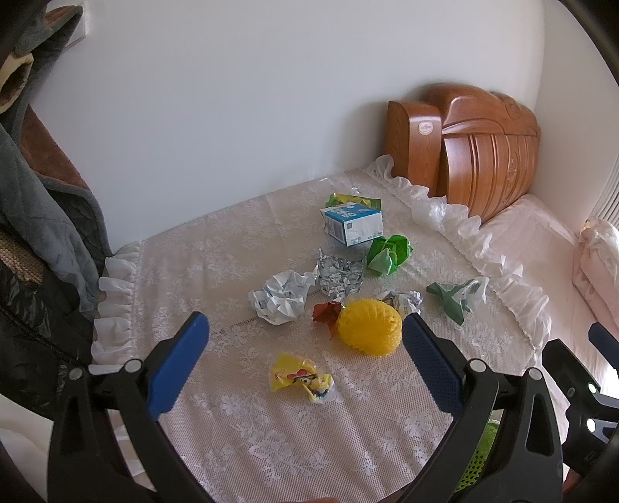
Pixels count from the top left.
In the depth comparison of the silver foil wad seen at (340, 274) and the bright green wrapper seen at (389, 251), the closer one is the bright green wrapper.
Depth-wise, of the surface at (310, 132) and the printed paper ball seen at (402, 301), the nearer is the printed paper ball seen at (402, 301).
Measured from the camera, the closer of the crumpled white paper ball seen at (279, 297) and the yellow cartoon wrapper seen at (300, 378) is the yellow cartoon wrapper.
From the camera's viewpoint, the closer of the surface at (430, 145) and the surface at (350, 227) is the surface at (350, 227).
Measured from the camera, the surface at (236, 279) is 37 centimeters away.
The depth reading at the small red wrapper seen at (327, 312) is 29 centimeters.
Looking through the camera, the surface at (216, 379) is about 26 centimeters away.
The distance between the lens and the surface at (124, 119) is 29 centimeters.
